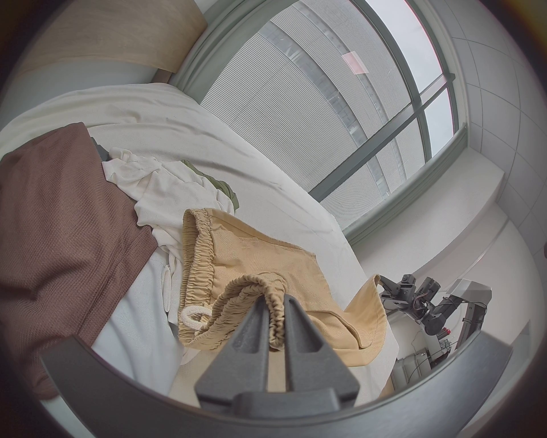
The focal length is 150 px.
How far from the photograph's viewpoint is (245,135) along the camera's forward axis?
1.056m

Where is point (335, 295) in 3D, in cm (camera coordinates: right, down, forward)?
(22.1, 26.9, 46.1)

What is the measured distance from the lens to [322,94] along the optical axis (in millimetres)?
921

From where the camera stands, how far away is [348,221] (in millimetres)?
1762

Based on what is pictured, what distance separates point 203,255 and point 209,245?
1.6cm

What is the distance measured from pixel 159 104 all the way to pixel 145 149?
363 millimetres

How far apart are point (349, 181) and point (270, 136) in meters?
0.908

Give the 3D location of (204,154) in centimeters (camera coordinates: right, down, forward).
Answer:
(-21.4, -20.1, 41.1)

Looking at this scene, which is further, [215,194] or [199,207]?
[215,194]

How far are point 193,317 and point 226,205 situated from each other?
217mm

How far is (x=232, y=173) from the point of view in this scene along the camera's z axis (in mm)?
475

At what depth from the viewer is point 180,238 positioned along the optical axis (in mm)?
171

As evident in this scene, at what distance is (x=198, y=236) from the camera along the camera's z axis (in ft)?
0.529

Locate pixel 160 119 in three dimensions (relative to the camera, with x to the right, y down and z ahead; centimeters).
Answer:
(-36.0, -31.7, 34.2)

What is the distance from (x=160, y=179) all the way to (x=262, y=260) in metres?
0.238

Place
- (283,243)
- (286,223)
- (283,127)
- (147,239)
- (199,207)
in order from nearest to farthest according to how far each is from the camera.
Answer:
1. (147,239)
2. (199,207)
3. (283,243)
4. (286,223)
5. (283,127)

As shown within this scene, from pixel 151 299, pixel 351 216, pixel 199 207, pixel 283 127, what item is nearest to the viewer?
pixel 151 299

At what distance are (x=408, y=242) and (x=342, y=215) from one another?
1000mm

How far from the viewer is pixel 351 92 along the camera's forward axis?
91.4 cm

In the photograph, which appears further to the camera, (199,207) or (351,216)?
(351,216)

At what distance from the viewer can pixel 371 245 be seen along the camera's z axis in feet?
5.975

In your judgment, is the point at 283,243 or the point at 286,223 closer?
the point at 283,243

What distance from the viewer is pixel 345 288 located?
0.567 m
